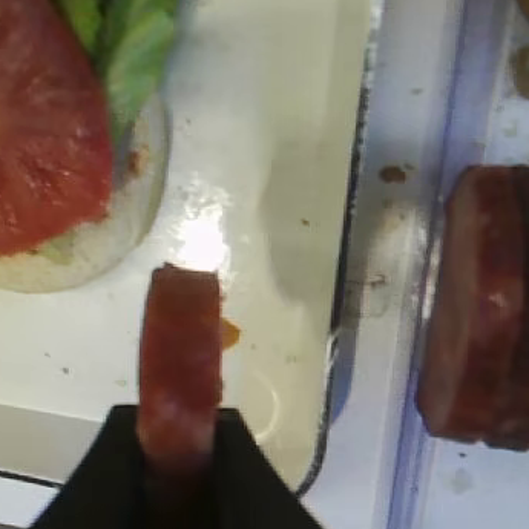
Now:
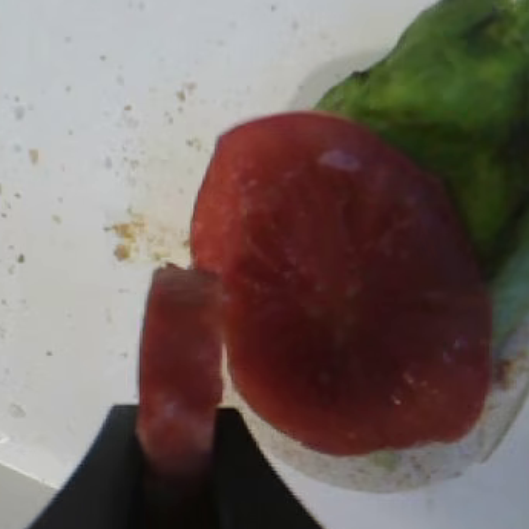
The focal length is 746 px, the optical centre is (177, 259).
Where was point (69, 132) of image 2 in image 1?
out of view
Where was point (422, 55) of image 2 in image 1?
out of view
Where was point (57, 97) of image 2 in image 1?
out of view
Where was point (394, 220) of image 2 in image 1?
[9, 26]
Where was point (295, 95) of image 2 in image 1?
out of view
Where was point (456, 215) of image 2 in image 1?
[61, 20]
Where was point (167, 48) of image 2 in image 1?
out of view
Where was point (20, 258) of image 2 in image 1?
out of view
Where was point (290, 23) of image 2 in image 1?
out of view
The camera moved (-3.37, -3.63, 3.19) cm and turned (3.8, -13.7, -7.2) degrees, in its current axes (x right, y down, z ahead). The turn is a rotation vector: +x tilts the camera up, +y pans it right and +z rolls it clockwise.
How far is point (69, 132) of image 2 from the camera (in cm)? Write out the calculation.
Same point in image 1: out of view, so can't triangulate
Depth by eye ≈ 22.9 cm
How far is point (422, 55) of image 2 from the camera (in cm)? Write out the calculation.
Same point in image 1: out of view, so can't triangulate
Depth by eye ≈ 14.7 cm
